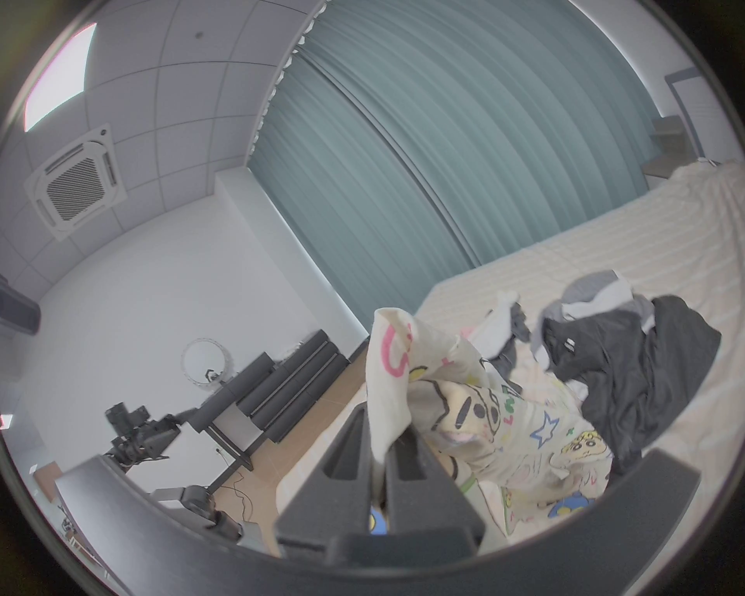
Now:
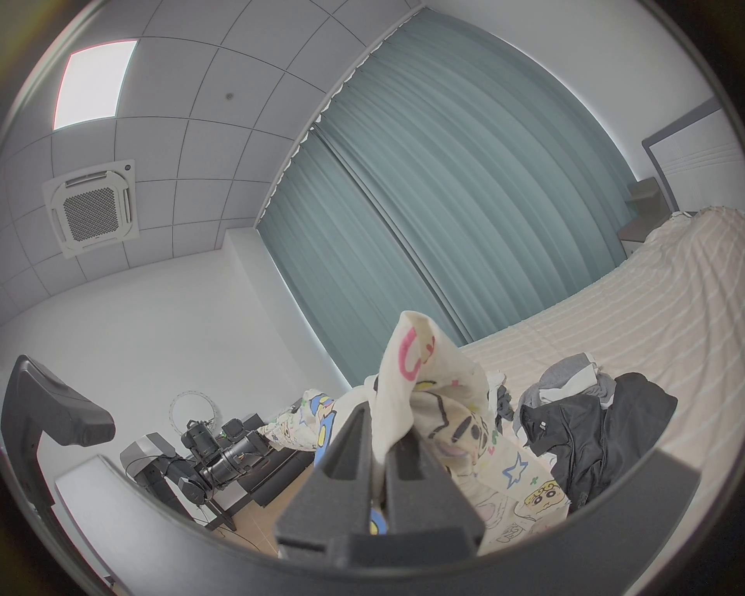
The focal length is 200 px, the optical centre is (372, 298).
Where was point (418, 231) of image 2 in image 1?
[421, 144]
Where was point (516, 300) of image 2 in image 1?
[529, 221]
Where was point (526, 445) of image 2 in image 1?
[549, 369]
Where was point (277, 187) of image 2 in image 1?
[264, 118]
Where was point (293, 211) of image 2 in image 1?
[283, 140]
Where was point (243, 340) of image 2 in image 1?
[246, 281]
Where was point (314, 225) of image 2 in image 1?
[307, 151]
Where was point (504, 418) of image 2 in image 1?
[519, 339]
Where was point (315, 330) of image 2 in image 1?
[318, 264]
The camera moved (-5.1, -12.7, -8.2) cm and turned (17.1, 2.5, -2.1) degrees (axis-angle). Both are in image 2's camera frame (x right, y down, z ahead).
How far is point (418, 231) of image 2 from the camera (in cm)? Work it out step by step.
Match in image 1: (421, 144)
Lens distortion: too large to triangulate
Estimated depth ≈ 146.5 cm
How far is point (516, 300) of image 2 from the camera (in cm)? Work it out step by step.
Match in image 1: (529, 221)
Lens distortion: too large to triangulate
Estimated depth ≈ 122.0 cm
